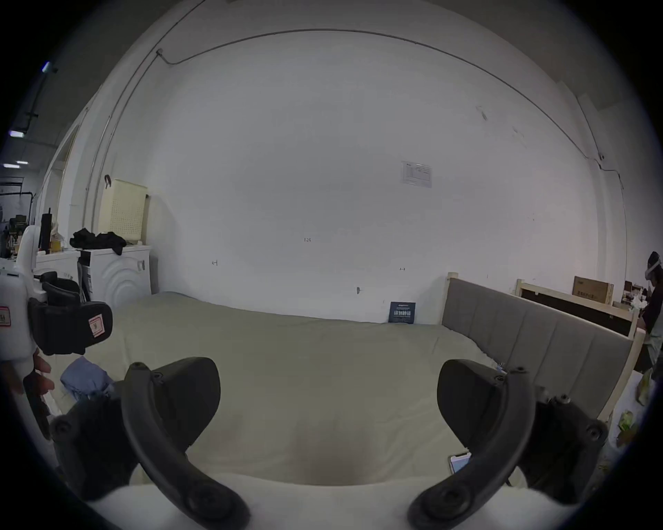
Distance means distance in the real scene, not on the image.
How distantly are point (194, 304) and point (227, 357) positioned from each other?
0.687m

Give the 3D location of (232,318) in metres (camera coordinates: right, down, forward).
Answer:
(-0.538, 0.289, 0.957)

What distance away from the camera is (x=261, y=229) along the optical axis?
117.7cm

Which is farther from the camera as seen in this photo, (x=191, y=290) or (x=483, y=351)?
(x=191, y=290)

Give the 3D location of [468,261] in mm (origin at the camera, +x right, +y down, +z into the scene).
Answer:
(974, -27, 1181)

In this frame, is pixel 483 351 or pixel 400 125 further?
pixel 400 125

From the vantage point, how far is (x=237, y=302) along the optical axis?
3.983 ft

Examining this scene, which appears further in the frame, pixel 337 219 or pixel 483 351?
pixel 337 219

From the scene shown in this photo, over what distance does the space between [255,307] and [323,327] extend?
0.499 metres

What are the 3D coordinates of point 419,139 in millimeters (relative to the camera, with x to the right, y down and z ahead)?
(620, -886, 1113)

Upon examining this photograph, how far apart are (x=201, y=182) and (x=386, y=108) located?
1455mm

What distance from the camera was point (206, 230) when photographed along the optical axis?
117.9 cm

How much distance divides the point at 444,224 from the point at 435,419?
115.6cm

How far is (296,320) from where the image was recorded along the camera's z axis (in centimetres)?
107.3

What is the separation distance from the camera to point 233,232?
117.9cm

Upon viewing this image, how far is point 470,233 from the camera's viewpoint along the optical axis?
116.4 cm

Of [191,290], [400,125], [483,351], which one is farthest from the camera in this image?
[191,290]

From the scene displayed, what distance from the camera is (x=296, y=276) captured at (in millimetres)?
1197

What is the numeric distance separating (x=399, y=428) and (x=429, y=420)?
9.5cm

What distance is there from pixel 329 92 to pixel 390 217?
1061 millimetres

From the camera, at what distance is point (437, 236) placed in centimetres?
117.1

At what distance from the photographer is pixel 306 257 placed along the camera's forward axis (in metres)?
1.189

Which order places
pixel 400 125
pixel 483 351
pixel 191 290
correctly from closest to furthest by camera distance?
pixel 483 351, pixel 400 125, pixel 191 290
